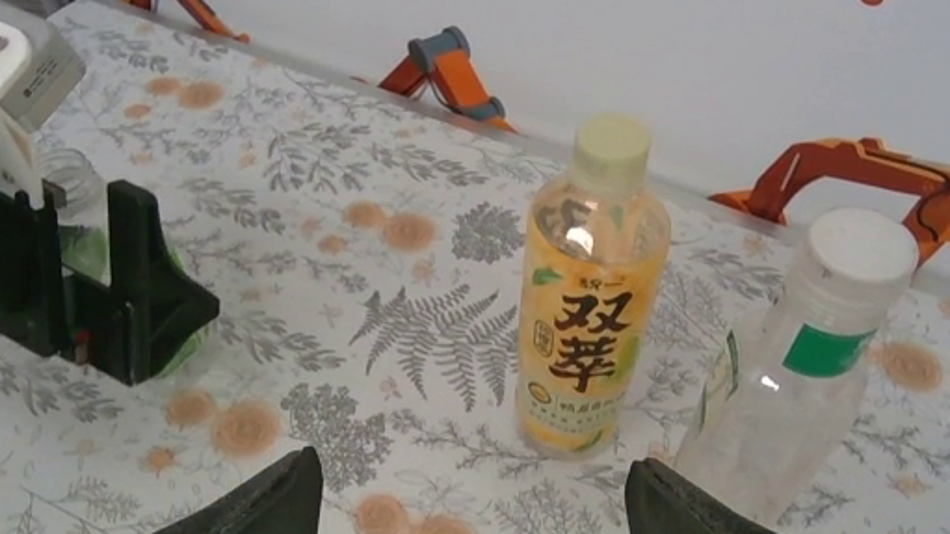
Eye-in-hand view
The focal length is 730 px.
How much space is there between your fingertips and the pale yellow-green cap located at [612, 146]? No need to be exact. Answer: Roughly 18 centimetres
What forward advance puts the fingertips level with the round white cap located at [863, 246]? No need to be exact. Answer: Roughly 12 centimetres
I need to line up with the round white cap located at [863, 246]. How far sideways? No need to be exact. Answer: 14 centimetres to the right
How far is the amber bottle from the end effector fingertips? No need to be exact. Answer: Roughly 18 centimetres
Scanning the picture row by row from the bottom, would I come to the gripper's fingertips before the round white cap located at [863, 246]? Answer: Yes
